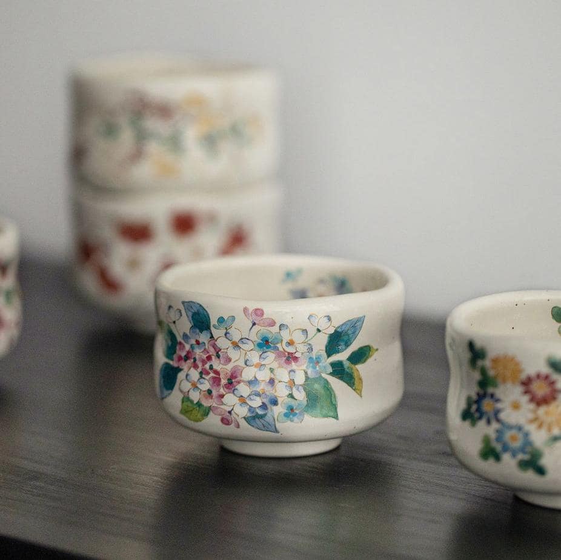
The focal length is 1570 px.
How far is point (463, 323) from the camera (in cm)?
68.9
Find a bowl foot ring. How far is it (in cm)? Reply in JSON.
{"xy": [280, 447], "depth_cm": 75.7}
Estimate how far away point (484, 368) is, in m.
0.67
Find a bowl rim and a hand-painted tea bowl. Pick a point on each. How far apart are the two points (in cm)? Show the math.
Bowl rim: pixel (286, 258), depth ≈ 82.5 cm
Hand-painted tea bowl: pixel (278, 351), depth ≈ 72.4 cm
Offset in the image plane ≈ 4.4 cm
Depth offset = 82.5 - 72.4 = 10.1 cm
Total distance = √(offset in the image plane² + depth offset²) = √(4.4² + 10.1²) = 11.0 cm
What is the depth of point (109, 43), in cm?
112.7
